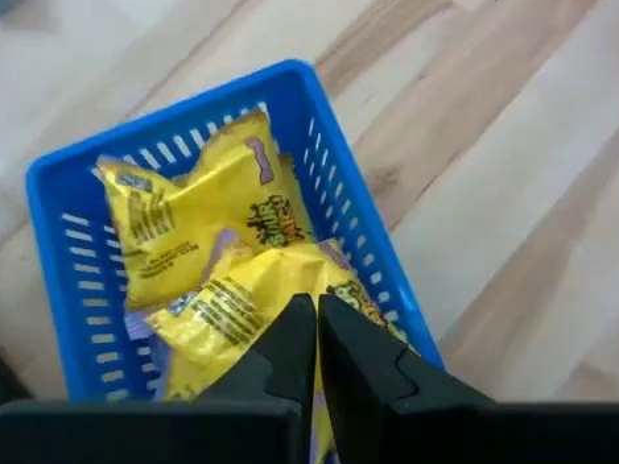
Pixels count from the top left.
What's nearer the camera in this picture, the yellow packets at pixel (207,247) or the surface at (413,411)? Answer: surface at (413,411)
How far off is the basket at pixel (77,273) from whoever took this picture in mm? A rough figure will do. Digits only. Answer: 157
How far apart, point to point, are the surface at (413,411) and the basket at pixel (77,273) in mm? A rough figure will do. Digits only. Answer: 146
